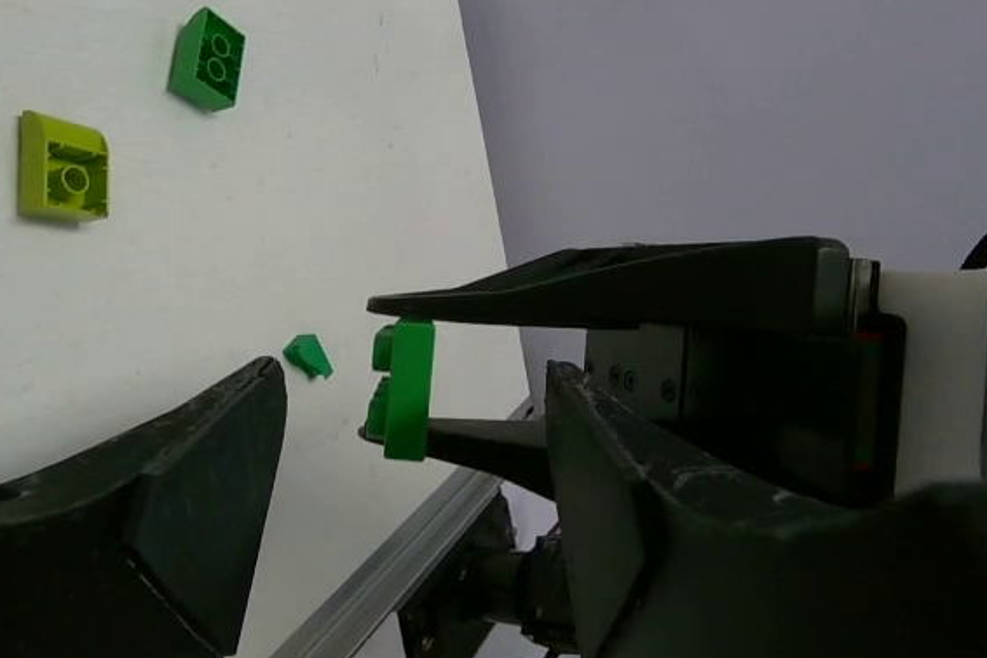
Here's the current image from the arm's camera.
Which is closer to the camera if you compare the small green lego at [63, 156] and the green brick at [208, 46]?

The small green lego, I think.

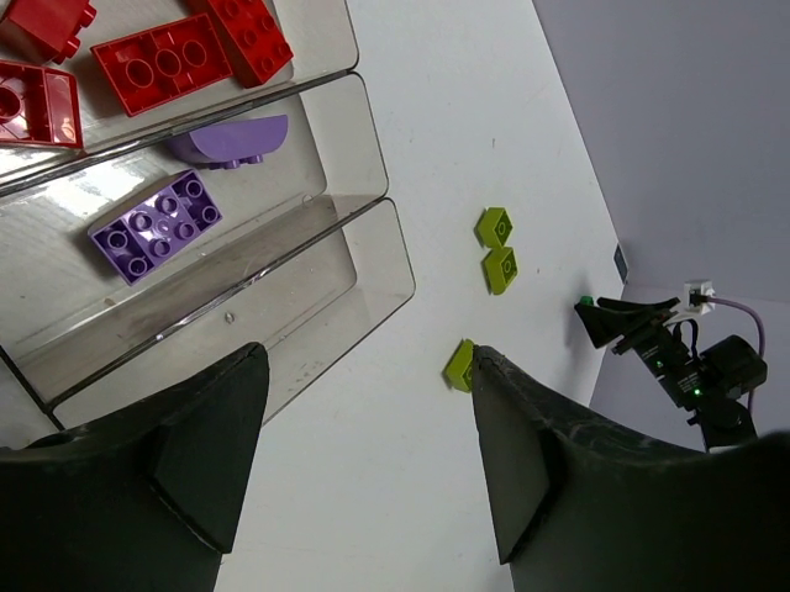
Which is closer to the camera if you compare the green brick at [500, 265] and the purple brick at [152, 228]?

The purple brick, I think.

